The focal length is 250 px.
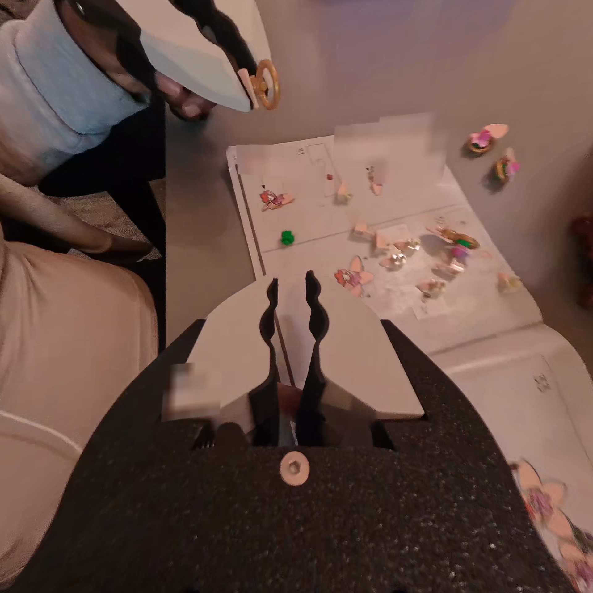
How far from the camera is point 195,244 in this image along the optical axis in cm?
18.9

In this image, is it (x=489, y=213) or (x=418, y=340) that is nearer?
(x=418, y=340)

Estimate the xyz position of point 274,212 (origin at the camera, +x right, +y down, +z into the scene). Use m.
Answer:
(-0.018, -0.067, 0.197)

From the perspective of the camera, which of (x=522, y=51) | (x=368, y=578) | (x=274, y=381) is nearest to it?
(x=368, y=578)

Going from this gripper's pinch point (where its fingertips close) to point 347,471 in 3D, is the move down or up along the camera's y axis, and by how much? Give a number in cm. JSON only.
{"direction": "down", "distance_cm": 4.5}

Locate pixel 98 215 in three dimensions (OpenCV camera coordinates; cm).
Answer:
(-84.0, -34.3, 105.8)

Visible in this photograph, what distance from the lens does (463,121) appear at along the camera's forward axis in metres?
0.23

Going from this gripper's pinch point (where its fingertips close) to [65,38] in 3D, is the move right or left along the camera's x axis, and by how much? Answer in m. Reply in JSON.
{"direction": "left", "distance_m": 0.163}

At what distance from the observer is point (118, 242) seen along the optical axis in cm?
32.4

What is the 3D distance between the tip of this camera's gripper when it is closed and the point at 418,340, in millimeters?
91

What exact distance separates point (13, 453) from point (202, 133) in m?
0.27

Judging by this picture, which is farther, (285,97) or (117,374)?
(285,97)

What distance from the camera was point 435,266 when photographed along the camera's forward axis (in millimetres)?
179

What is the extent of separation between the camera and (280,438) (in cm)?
14.5

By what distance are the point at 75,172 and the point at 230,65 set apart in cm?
26.0

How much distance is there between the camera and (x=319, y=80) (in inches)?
9.77

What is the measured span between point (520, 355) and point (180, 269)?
23.1 centimetres

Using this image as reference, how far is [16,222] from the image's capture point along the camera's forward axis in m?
0.26

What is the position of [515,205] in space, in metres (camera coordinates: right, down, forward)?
(0.172, -0.072, 0.196)

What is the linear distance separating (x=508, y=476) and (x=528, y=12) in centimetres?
47.9

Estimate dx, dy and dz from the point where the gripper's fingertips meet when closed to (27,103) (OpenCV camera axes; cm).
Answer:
(-22.7, -15.3, 6.8)

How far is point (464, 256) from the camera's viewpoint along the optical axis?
0.18 meters

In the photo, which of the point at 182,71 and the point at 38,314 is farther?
the point at 38,314

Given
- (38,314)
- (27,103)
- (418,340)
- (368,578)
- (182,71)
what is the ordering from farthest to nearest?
(27,103), (38,314), (418,340), (182,71), (368,578)

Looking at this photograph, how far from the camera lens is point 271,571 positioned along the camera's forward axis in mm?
38

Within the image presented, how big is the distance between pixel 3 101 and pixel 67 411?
0.870 ft

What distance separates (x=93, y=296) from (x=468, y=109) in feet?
1.25
